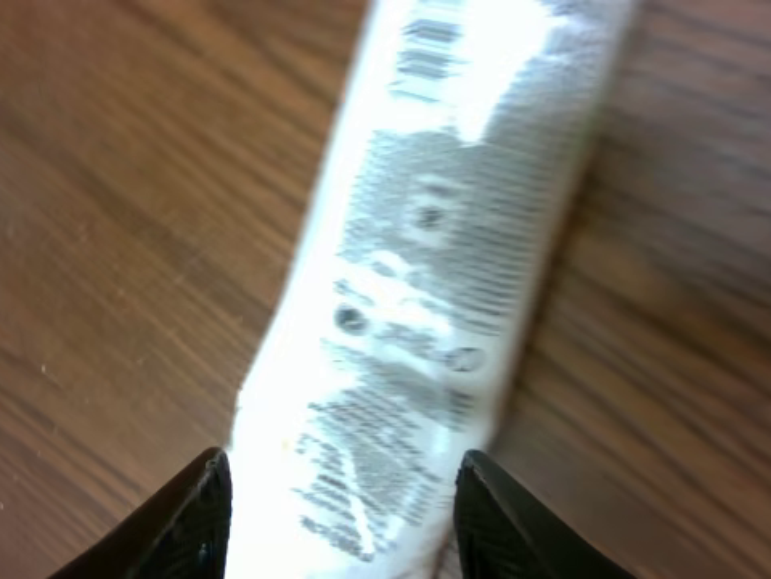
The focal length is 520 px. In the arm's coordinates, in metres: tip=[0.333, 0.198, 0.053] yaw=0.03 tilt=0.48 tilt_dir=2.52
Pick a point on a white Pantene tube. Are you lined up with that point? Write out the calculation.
White Pantene tube: pixel (371, 394)
Where the gripper would land: (393, 414)
Gap right in the picture ~ -0.006 m
Gap up in the picture ~ 0.004 m
Picture right, in the arm's axes = (cos(yaw), sin(yaw)) = (cos(0.03), sin(0.03)) = (1.000, 0.030)
Picture up, in the arm's axes = (-sin(yaw), cos(yaw)) = (-0.030, 1.000)
Move = gap right * picture right + gap up * picture up = -0.006 * (1.000, 0.030) + 0.004 * (-0.030, 1.000) = (-0.006, 0.004) m
Target = tip + move = (0.333, 0.198) + (-0.006, 0.004) = (0.327, 0.202) m
Distance to move = sqrt((-0.006)**2 + 0.004**2) = 0.007 m
Lined up (within 0.02 m)? 0.007 < 0.02, so yes
